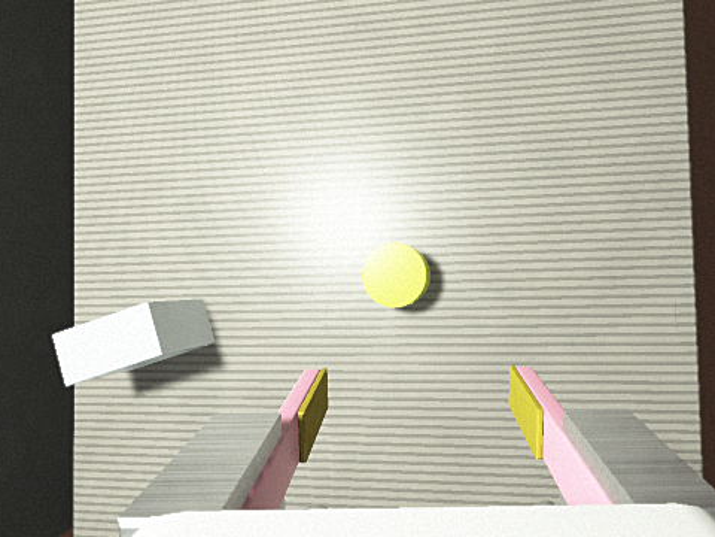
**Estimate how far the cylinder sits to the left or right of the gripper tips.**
left 0.6 inches

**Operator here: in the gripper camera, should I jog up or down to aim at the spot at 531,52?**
up

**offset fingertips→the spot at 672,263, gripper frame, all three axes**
right 9.1 inches; up 0.5 inches; forward 10.1 inches

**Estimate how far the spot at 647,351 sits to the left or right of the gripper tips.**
right 8.2 inches

